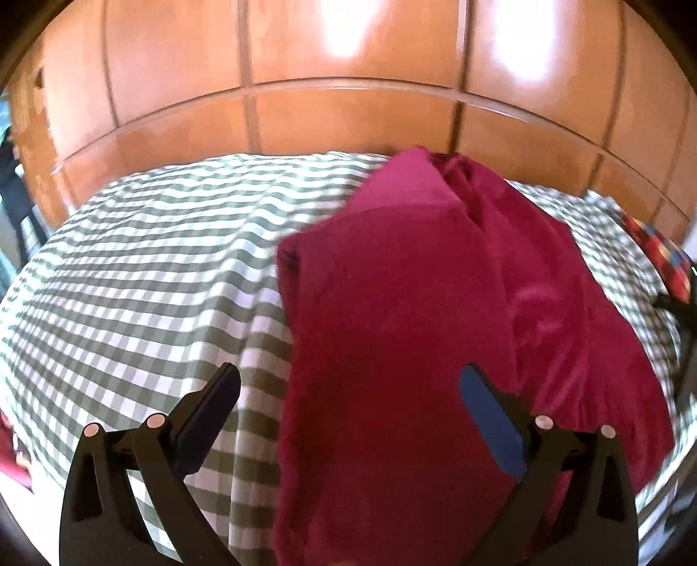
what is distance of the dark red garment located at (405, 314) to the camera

0.186m.

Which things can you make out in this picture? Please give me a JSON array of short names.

["dark red cloth", "green-and-white checked cover", "brown panelled board", "red patterned fabric", "black gripper fingers"]

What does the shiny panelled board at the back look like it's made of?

Polished, varnished wood

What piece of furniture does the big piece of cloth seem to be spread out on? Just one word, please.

Bed

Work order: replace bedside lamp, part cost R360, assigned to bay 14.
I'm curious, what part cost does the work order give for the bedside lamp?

The work order gives a part cost of R360.

